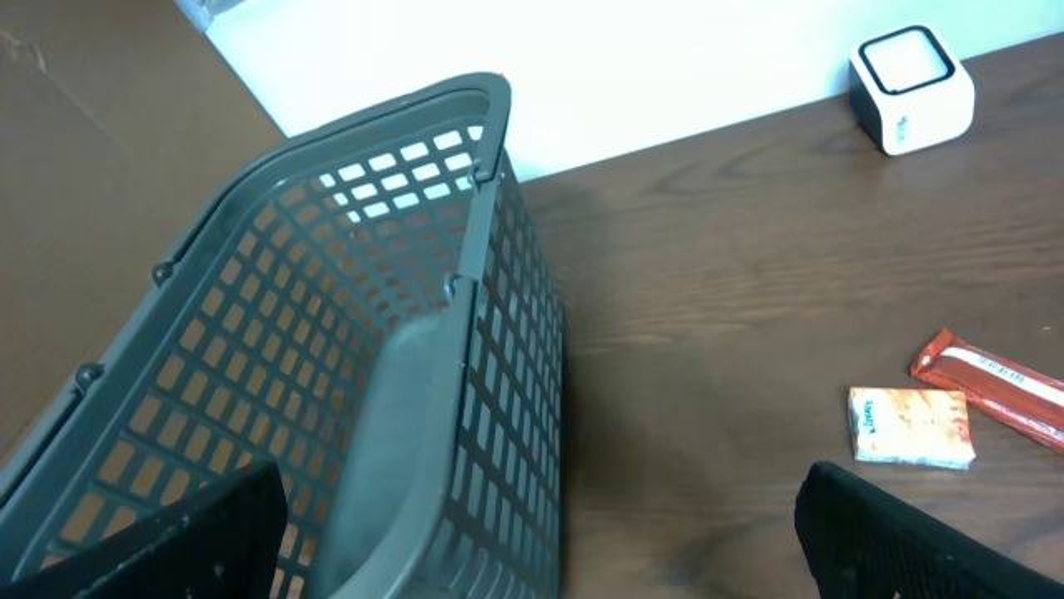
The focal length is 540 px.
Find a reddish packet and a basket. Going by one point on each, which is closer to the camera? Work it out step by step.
Reddish packet: pixel (1009, 391), depth ≈ 38.3 cm
Basket: pixel (338, 343), depth ≈ 58.5 cm
Depths: 38.3 < 58.5
Answer: reddish packet
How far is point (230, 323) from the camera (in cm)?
45.9
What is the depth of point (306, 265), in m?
0.555
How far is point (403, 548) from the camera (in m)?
0.194
